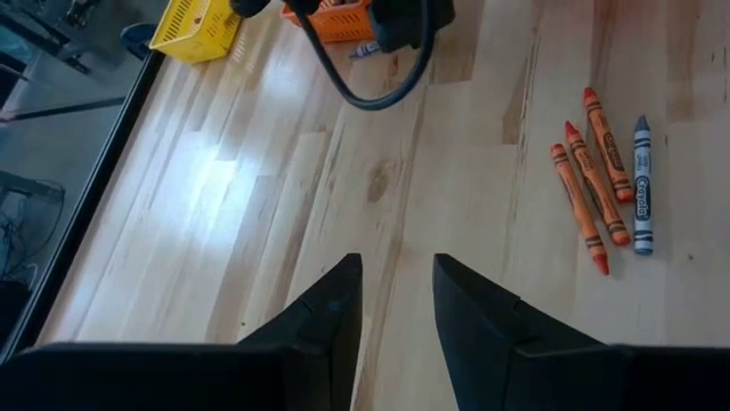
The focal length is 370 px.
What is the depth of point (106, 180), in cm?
56.4
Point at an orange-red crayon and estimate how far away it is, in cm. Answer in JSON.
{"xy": [586, 226], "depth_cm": 22.7}
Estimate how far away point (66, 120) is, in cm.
308.9
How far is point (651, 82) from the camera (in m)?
0.245
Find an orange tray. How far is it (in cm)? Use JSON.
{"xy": [340, 22], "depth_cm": 37.6}
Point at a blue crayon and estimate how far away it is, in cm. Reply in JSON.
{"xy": [642, 133], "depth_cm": 23.0}
